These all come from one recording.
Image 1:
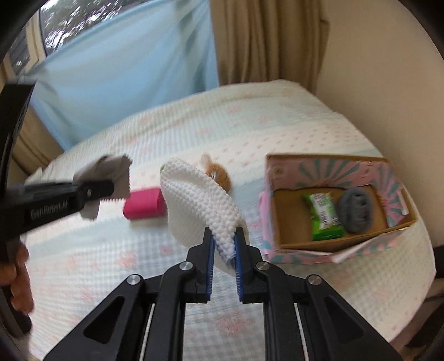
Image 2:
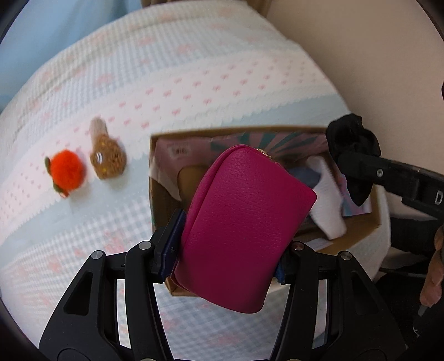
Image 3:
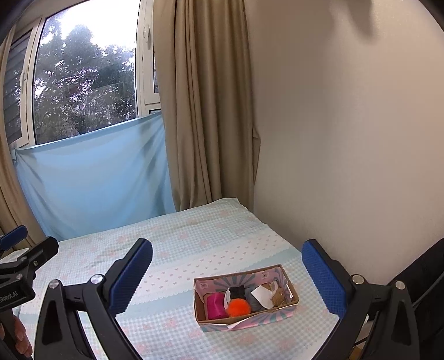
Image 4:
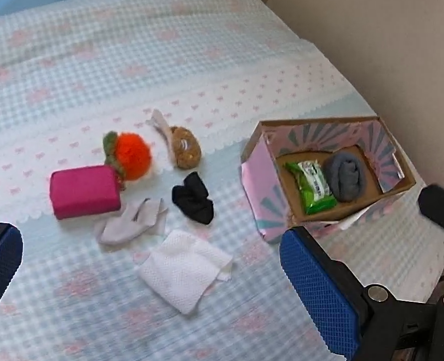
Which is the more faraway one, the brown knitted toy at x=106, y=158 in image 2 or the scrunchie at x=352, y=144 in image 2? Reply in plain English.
Comparing the scrunchie at x=352, y=144 in image 2 and the brown knitted toy at x=106, y=158 in image 2, the more distant object is the brown knitted toy.
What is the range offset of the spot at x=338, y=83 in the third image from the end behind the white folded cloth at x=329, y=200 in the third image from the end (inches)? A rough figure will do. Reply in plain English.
How much farther the spot at x=338, y=83 in the third image from the end is than the white folded cloth at x=329, y=200 in the third image from the end from the camera: 11 inches.
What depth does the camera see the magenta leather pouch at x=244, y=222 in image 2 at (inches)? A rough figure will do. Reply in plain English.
The distance between the lens and the magenta leather pouch at x=244, y=222 in image 2 is 3 inches.
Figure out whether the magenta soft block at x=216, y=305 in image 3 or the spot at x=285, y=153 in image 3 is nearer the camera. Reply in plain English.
Between the spot at x=285, y=153 in image 3 and the magenta soft block at x=216, y=305 in image 3, the one closer to the camera is the magenta soft block at x=216, y=305 in image 3.
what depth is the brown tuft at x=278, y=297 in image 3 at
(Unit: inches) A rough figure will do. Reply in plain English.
The image puts the brown tuft at x=278, y=297 in image 3 at a depth of 20 inches.
